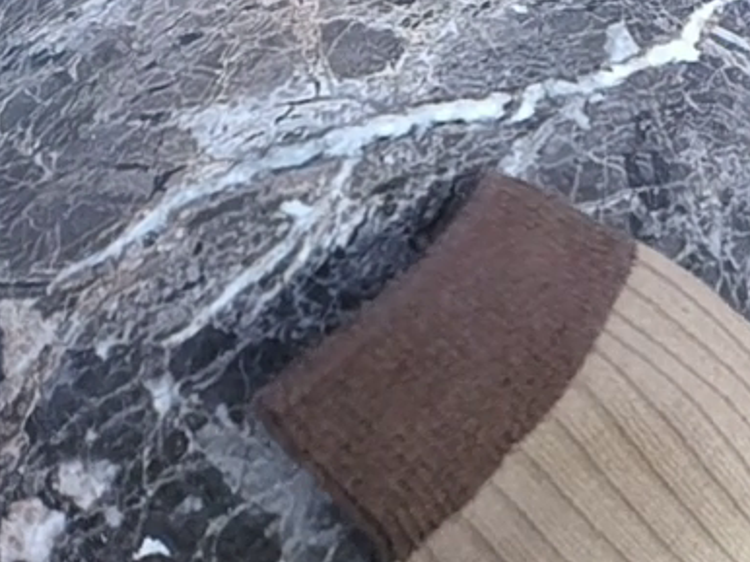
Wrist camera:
For a person standing opposite the camera and facing it, which side of the dark brown cuff at pixel (414,399) is the tan sock at pixel (605,481) on from their point of view, right or left? Answer in JSON. -> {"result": "left"}
If the robot clears objects from right to left in the image, which does it pick first, the tan sock at pixel (605,481) or the dark brown cuff at pixel (414,399)? Answer in JSON. -> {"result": "the tan sock"}
